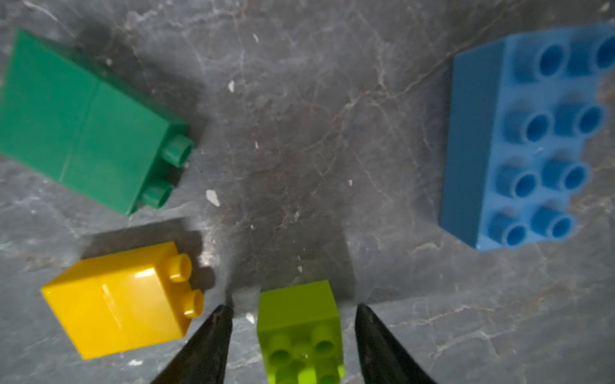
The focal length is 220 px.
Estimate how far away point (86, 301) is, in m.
0.07
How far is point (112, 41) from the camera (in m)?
0.07
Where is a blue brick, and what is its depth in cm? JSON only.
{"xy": [519, 140], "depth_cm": 6.2}
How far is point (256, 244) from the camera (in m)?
0.09
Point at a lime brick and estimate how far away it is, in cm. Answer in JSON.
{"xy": [299, 319], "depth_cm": 8.1}
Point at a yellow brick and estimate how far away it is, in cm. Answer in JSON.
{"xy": [123, 299], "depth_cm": 7.5}
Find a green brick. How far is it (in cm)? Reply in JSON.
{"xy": [82, 123], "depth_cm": 5.9}
